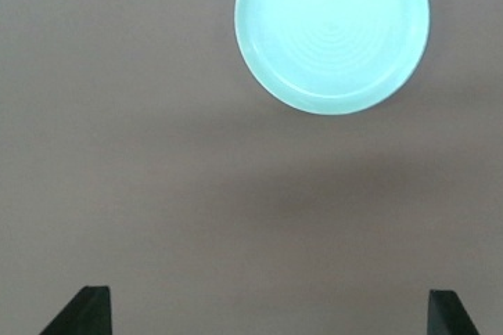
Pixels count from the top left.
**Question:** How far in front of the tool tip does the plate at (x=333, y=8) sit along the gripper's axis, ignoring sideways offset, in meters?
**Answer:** Approximately 0.371 m.

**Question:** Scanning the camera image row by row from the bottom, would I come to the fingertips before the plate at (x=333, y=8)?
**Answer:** Yes.

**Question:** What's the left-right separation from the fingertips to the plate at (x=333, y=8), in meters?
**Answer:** Something like 0.037 m to the right.

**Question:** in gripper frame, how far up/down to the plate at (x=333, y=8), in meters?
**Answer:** You'd move 0.118 m up.

